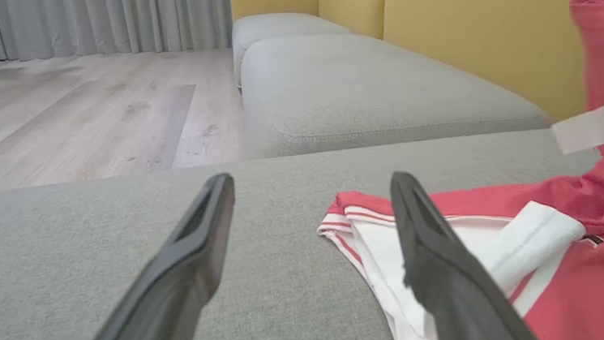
Tell me the distance from the viewpoint to the surface at column 582, row 312.
Options: 41.1 centimeters | 21.9 centimeters
Answer:
21.9 centimeters
Checking: how far is the surface at column 14, row 269 from my camera right now?
Options: 51.5 centimeters | 29.1 centimeters | 91.3 centimeters | 16.4 centimeters
Answer:
29.1 centimeters
Depth reading at the surface at column 383, row 132?
Options: 312.9 centimeters | 65.4 centimeters | 143.1 centimeters | 29.9 centimeters
Answer:
65.4 centimeters
camera to the surface at column 519, row 13 distance pls
Options: 154.9 centimeters | 84.0 centimeters
Answer:
84.0 centimeters
closer to camera: the surface at column 325, row 41 or the surface at column 420, row 226?
Options: the surface at column 325, row 41 | the surface at column 420, row 226
Answer:
the surface at column 420, row 226
